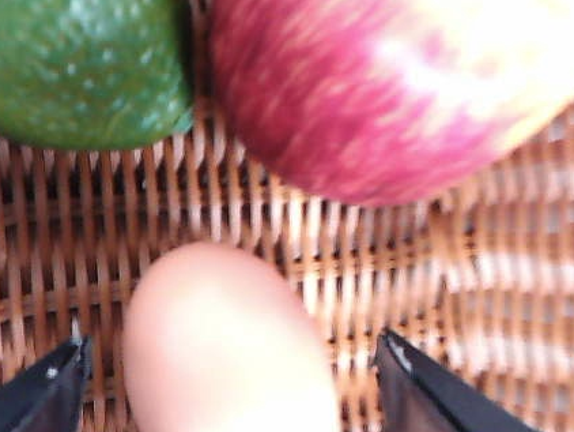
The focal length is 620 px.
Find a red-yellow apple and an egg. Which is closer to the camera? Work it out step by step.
Red-yellow apple: at (407, 23), depth ~ 9.2 cm
Egg: at (231, 394), depth ~ 11.9 cm
Compare the depths: 9.2 < 11.9
Closer: red-yellow apple
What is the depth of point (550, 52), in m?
0.099
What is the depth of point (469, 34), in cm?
9.3
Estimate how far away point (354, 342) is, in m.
0.167
